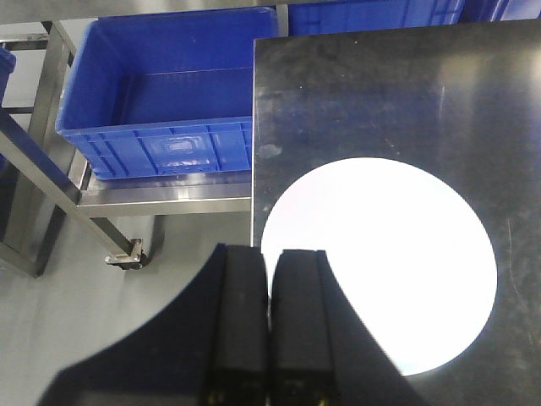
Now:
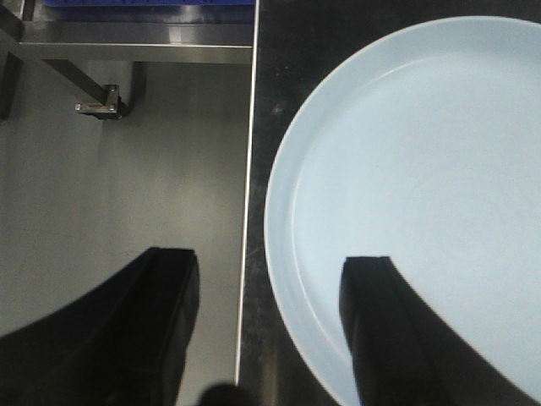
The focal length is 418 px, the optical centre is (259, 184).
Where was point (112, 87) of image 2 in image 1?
[137, 241]
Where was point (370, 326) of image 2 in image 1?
on the gripper
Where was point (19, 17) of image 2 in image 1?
[79, 187]
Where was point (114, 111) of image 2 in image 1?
[137, 260]
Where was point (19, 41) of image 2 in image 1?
[77, 204]
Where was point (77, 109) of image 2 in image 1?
[106, 261]
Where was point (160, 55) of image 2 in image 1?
[180, 208]
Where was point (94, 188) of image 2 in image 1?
[112, 332]
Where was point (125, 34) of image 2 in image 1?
[155, 195]
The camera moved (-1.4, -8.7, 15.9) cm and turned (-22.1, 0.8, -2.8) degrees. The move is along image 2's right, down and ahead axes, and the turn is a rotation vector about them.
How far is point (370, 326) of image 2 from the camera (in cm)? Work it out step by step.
Match in image 1: it moves with the camera, so can't triangulate
Depth ≈ 8.6 cm
